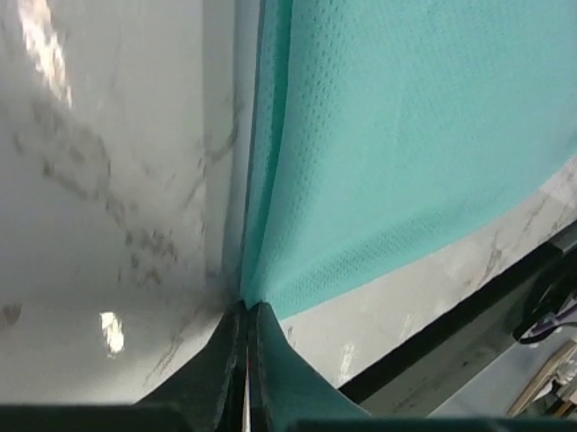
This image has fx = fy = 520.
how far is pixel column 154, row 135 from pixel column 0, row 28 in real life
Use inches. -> 1.3 inches
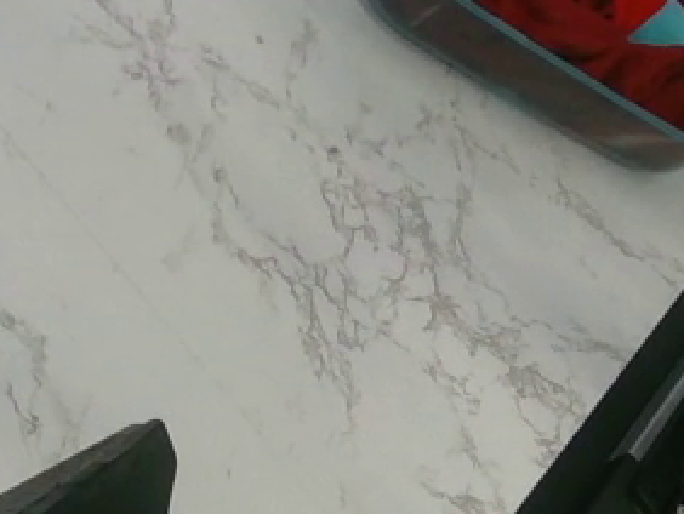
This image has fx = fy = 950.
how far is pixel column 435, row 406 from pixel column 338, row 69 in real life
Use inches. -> 8.9 inches
